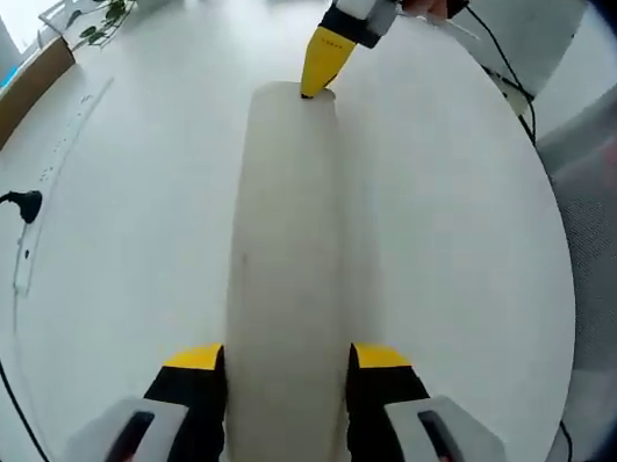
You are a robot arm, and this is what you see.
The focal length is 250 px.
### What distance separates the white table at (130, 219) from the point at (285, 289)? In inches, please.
5.0

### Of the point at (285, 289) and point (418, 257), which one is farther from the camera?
point (418, 257)

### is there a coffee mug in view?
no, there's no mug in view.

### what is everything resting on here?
a white tabletop

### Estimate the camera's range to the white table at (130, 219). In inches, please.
5.6

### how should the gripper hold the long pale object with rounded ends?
gently, by its long sides

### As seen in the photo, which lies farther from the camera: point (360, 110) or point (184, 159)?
point (360, 110)

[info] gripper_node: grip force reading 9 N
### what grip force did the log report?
9 N

